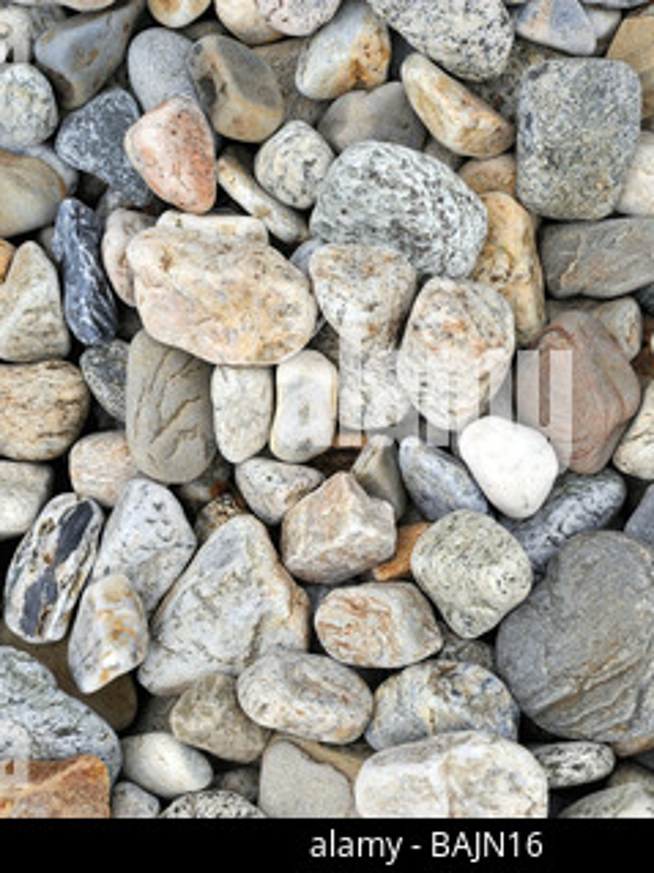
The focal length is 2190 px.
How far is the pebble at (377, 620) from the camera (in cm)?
80.5
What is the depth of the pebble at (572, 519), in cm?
82.4
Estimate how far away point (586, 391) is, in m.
0.82
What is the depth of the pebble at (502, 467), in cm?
81.4
